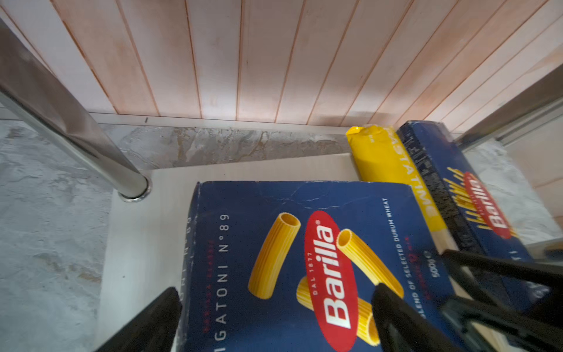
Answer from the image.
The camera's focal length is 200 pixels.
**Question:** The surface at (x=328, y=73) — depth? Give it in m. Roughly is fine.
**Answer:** 0.33 m

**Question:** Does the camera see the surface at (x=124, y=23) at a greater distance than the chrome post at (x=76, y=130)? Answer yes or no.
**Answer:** Yes

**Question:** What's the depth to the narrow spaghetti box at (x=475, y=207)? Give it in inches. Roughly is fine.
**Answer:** 10 in

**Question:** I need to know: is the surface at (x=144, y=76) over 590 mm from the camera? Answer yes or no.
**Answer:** No

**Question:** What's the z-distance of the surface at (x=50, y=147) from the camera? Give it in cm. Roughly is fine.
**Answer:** 27 cm

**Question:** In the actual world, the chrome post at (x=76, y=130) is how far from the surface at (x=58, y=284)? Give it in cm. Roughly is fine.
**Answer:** 20 cm

